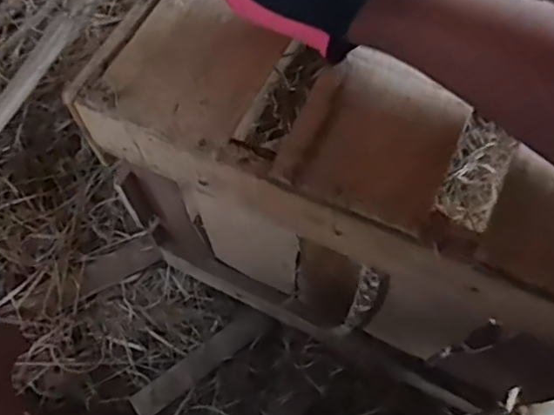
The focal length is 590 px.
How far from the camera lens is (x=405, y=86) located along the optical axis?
35.5 centimetres

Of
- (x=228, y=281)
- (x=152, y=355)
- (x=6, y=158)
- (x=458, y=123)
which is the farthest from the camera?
(x=6, y=158)

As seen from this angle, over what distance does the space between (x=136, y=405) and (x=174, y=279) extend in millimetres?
152

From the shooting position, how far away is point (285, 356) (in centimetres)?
62.8

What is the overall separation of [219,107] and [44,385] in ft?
1.624

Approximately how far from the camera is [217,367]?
0.684m

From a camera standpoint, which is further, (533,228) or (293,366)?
(293,366)

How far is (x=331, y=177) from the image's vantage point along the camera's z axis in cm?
33.3

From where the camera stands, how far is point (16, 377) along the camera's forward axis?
27.47 inches

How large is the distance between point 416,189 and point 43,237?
1.864ft

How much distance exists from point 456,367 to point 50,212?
1.766ft

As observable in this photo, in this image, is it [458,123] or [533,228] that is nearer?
[533,228]

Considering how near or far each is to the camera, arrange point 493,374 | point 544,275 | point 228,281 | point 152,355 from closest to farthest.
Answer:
point 544,275
point 493,374
point 228,281
point 152,355

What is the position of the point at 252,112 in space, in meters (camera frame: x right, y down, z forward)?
(-0.015, -0.057, 0.355)

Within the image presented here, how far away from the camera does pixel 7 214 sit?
0.779 metres

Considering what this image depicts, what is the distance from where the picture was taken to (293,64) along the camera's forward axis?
1.202 feet

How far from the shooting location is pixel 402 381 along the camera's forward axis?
61.3 cm

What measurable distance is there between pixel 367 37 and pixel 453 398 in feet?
1.304

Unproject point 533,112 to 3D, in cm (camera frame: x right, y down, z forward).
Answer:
(12.8, -4.8, 29.7)

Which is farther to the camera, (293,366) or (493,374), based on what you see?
(293,366)

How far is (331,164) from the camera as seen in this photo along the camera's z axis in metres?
0.336

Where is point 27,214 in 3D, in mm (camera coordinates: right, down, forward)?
(-332, 9, 778)

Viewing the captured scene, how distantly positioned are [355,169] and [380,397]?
14.17 inches
